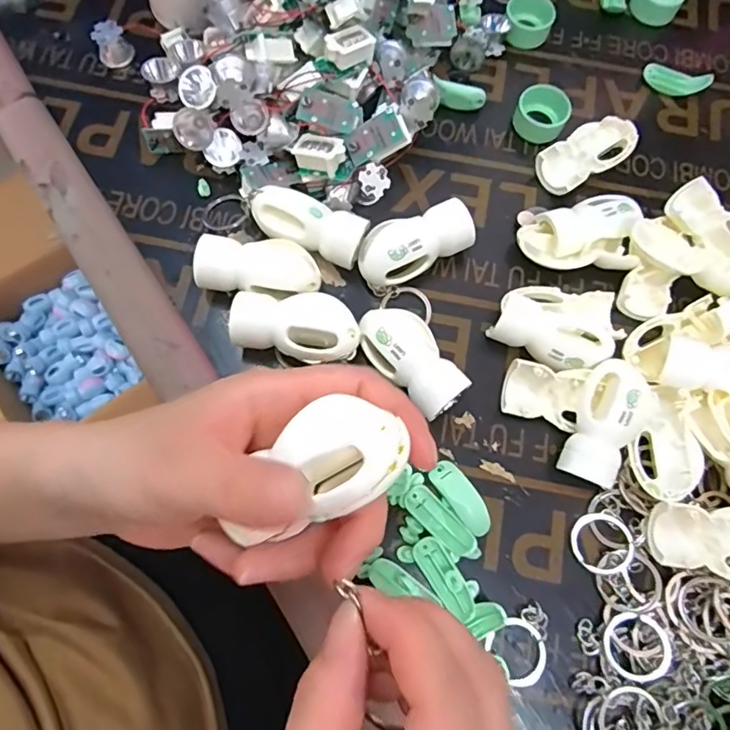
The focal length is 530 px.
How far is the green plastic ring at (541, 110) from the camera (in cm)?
34.3
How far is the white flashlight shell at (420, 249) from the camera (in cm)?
30.3
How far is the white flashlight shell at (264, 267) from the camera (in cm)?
29.6
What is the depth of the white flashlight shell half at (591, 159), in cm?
33.5
